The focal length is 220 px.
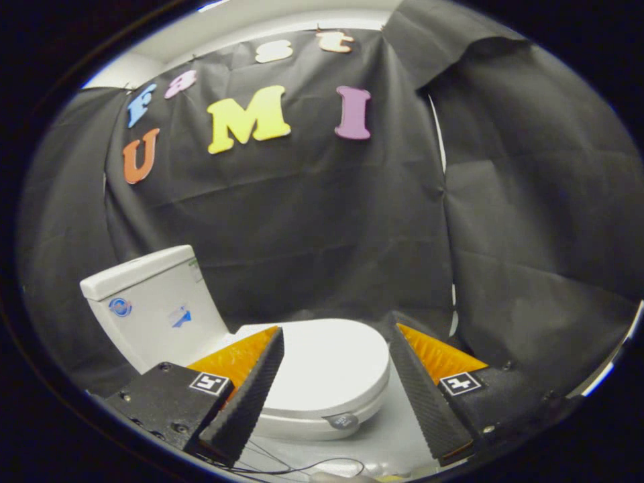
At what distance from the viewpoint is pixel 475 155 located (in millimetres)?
557

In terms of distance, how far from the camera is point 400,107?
2.506 feet

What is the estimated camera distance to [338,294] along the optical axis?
109.7 cm

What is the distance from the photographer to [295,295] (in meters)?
1.092

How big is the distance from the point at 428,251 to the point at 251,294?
932mm

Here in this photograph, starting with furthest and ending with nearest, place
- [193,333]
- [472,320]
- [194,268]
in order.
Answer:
[472,320] > [194,268] > [193,333]

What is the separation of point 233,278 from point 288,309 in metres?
0.355

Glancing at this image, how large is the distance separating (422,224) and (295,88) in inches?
38.46

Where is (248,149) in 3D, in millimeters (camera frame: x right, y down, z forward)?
(-346, -480, 870)

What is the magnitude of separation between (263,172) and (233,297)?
76.7 cm

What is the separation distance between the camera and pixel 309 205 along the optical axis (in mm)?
966

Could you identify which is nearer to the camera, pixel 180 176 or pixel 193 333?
pixel 193 333

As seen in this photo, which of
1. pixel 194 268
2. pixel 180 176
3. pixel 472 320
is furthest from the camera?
pixel 180 176

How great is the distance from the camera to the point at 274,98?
0.779 metres

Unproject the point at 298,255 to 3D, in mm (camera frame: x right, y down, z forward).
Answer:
(-116, 80, 1043)

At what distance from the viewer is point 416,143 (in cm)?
80.1

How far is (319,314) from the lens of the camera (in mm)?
1112

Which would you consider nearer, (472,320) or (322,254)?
(472,320)

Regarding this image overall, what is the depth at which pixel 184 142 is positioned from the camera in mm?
840

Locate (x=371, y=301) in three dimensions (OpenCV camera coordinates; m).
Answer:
(0.261, 0.371, 1.102)

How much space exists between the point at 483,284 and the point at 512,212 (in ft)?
1.136

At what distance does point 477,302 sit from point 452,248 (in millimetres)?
302
